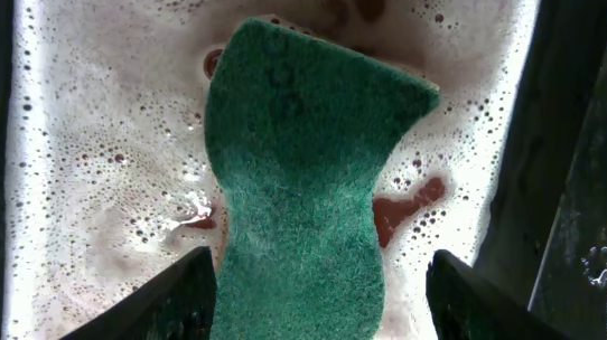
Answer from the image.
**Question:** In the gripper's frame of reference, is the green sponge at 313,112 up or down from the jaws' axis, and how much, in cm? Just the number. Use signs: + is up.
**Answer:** 3.1

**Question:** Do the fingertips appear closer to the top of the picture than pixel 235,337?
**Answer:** yes

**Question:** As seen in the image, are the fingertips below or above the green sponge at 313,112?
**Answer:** below

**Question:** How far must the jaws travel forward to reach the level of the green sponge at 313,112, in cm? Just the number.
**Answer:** 3.3

